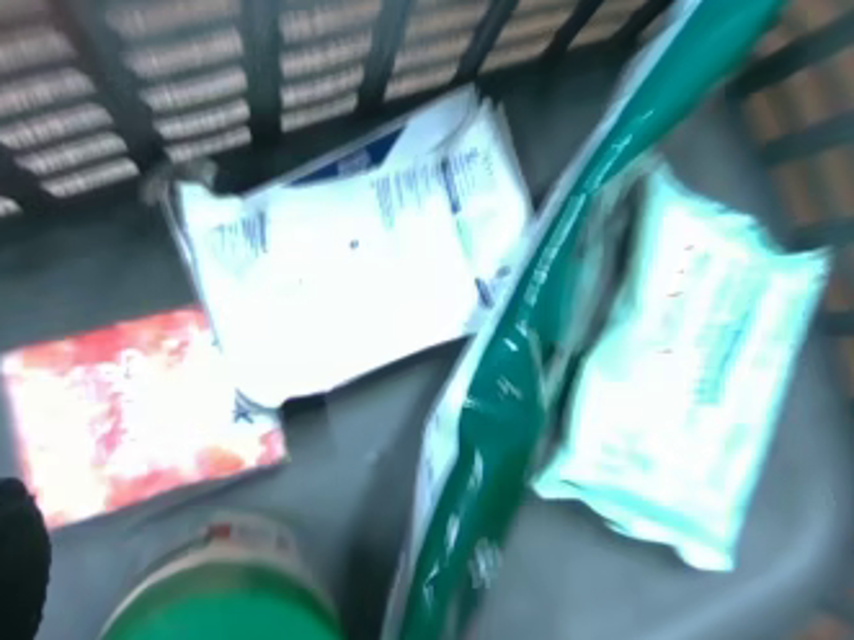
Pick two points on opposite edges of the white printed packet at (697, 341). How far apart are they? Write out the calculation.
Real span ≈ 12.6 cm
Edge pixels: (630, 535), (742, 213)
Span in pixels = sqrt((742 - 630)^2 + (535 - 213)^2) = 341 px
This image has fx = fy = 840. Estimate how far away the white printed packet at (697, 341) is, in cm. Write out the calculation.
Depth = focal length * real span / span in pixels = 840 * 12.6 / 341 = 31.0 cm
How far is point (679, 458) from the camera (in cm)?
29.6
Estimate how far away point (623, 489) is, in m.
0.291
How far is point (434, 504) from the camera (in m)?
0.202
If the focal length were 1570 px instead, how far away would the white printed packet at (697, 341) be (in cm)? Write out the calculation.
Depth = focal length * real span / span in pixels = 1570 * 12.6 / 341 = 58.0 cm
